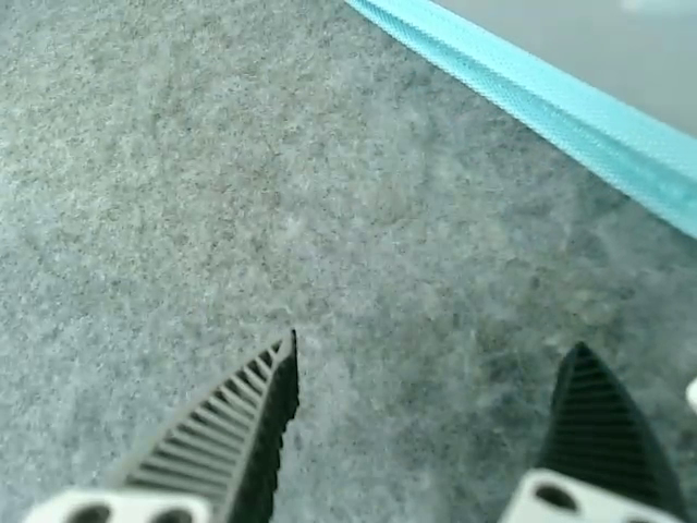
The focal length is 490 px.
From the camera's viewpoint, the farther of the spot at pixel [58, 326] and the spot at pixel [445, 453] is the spot at pixel [58, 326].
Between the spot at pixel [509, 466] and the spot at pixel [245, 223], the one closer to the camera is the spot at pixel [509, 466].
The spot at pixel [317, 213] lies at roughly 18.9 centimetres from the camera.
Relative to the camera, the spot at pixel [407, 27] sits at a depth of 20.6 centimetres.
